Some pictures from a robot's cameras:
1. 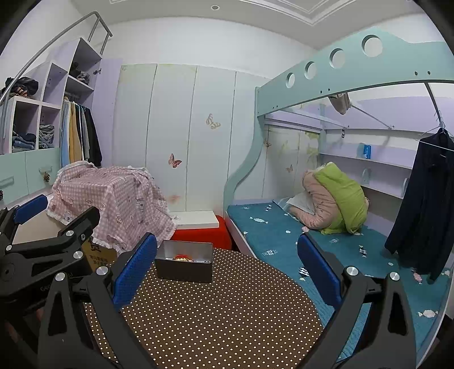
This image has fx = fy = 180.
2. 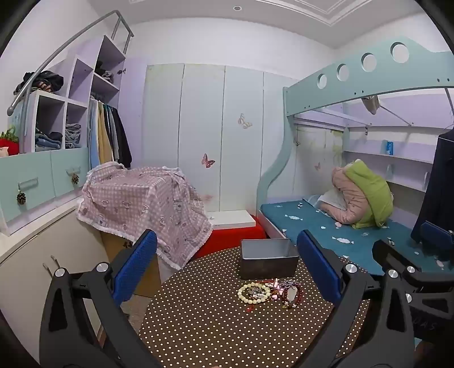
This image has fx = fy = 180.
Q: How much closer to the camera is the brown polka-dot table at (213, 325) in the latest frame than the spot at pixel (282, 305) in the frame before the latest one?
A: 0.07 m.
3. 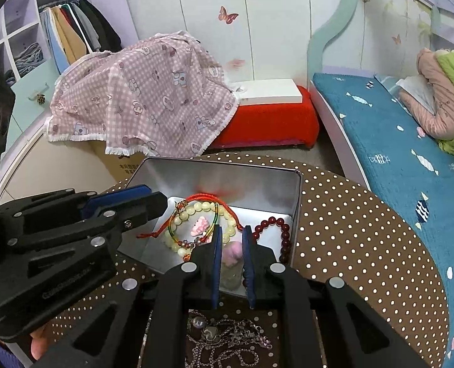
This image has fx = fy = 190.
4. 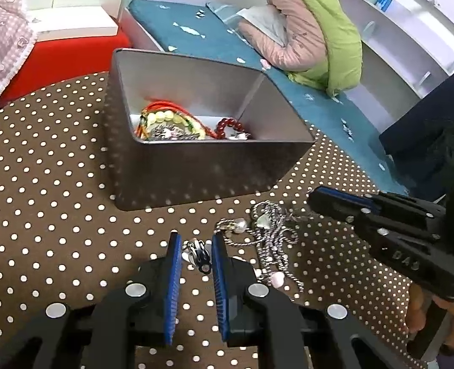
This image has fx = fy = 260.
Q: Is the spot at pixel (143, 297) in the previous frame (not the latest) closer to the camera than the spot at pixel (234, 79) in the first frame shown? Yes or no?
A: Yes.
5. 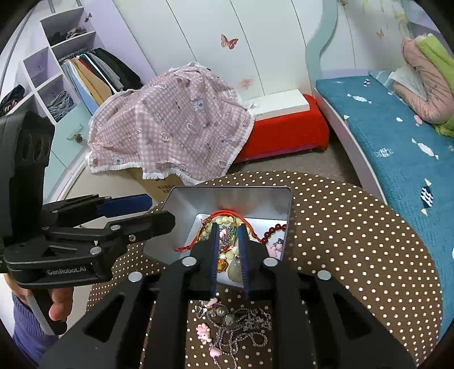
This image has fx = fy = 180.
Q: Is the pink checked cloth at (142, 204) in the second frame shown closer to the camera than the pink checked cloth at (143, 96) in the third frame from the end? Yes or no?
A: No.
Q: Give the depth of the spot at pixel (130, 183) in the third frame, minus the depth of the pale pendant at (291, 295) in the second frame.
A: -0.15 m.
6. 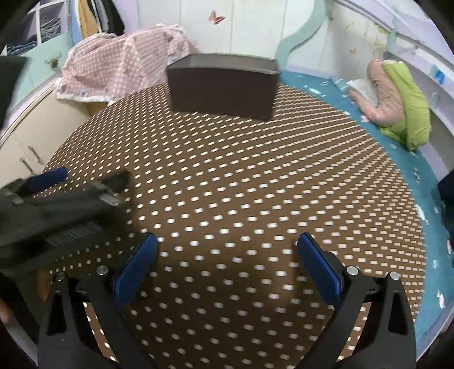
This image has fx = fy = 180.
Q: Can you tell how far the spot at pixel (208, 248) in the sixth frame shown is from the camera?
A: 0.12 m.
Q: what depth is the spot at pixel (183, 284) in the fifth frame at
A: 0.06 m.
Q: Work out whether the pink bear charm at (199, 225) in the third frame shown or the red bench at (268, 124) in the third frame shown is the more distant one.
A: The red bench.
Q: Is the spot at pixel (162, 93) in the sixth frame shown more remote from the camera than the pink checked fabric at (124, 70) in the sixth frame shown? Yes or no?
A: No.
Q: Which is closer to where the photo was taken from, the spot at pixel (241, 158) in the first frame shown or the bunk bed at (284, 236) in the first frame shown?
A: The bunk bed at (284, 236) in the first frame shown.
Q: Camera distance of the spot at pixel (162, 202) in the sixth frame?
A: 0.15 m.
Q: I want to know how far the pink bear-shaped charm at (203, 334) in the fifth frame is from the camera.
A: 0.14 m.
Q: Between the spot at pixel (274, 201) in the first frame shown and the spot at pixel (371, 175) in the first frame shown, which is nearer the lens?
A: The spot at pixel (371, 175) in the first frame shown.
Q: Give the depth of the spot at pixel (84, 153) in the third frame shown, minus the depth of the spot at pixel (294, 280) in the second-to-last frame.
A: 0.73 m.
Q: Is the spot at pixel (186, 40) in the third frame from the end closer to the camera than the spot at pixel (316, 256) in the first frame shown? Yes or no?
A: No.
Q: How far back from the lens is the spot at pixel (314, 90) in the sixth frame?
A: 1.00 m.
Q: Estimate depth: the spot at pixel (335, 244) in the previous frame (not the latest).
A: 0.16 m.
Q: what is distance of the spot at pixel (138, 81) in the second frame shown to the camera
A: 1.25 m.
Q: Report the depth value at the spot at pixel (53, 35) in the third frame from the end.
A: 0.74 m.
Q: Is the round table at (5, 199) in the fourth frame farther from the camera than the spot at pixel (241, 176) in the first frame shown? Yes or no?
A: No.
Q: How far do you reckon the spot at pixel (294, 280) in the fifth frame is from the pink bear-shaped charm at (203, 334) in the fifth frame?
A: 0.15 m.
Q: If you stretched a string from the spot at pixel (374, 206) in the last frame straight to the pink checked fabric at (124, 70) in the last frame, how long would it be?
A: 0.85 m.
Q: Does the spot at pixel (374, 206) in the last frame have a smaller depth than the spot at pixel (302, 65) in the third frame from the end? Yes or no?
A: Yes.
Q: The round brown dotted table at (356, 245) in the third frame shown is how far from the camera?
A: 0.15 m.
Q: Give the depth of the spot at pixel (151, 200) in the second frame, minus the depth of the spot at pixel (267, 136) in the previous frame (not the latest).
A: -0.29 m.
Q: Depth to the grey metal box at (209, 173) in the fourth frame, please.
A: 0.17 m.
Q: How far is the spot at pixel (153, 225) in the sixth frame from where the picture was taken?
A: 0.13 m.
